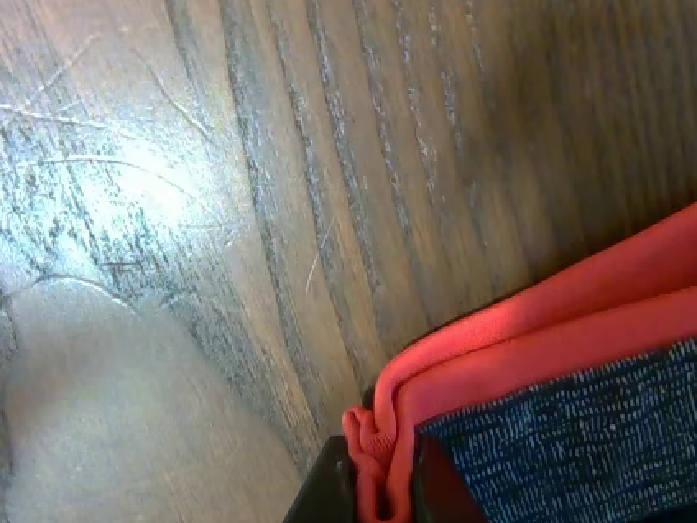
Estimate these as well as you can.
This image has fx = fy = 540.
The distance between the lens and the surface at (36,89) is 9.3 centimetres.
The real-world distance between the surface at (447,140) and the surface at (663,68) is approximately 4.0 centimetres.
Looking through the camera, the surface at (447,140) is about 9.4 centimetres away.
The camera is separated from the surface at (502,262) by 9.7 centimetres.
